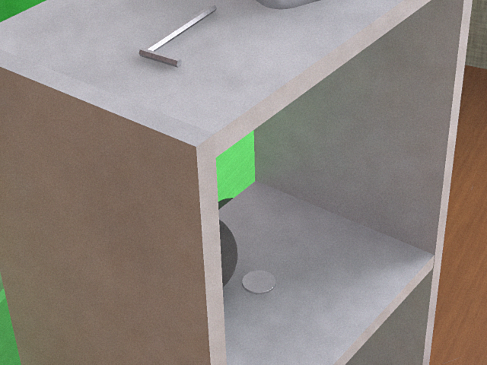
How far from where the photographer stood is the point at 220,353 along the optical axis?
46.9cm

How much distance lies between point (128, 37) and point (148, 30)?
0.037 ft

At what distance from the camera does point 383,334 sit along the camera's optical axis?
0.748 meters

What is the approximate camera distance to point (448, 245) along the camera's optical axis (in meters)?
1.045

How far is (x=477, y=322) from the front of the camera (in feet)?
3.113

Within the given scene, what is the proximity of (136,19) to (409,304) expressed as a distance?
1.092 ft

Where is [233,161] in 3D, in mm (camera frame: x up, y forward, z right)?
(21, 963, -10)

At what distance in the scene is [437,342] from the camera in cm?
92.7

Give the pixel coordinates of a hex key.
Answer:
(171, 36)

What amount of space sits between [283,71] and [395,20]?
0.090 metres

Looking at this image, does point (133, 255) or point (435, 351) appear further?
point (435, 351)

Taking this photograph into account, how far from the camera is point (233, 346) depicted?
60.7cm

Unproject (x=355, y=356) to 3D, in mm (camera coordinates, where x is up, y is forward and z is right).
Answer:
(-140, 781, 91)

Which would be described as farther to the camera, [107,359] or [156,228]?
[107,359]

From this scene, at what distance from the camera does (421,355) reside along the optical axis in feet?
2.402

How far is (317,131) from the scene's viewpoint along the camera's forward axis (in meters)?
0.686

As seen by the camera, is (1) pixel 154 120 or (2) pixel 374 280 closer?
(1) pixel 154 120
